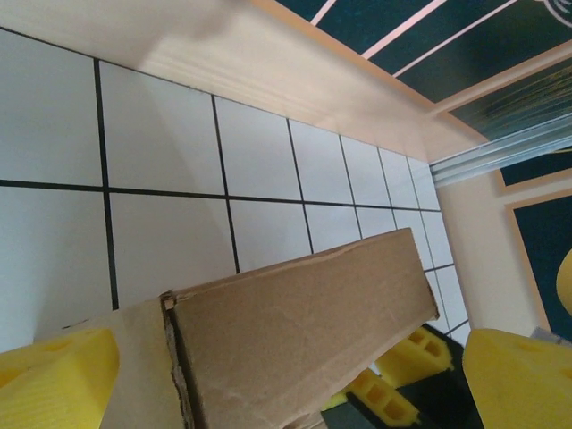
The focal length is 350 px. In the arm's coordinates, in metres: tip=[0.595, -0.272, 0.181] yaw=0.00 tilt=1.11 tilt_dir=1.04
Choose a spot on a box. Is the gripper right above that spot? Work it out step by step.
Box: pixel (248, 350)
Going straight down, the gripper lands at: (257, 347)
Gap right in the picture ≈ -0.003 m
Gap up in the picture ≈ -0.001 m
Picture right, in the arm's axes = (cos(yaw), sin(yaw)) = (cos(0.00), sin(0.00)) = (1.000, 0.000)
Picture up, in the arm's axes = (-sin(yaw), cos(yaw)) = (0.000, 1.000)
Move = gap right × picture right + gap up × picture up = -0.003 × (1.000, 0.000) + (-0.001) × (0.000, 1.000) = (-0.003, -0.001) m
Goal = tip + move = (0.595, -0.272) + (-0.003, -0.001) = (0.592, -0.273) m
Distance to move = √((-0.003)² + (-0.001)²) = 0.003 m
Lined up (within 0.02 m)? 0.003 < 0.02, so yes
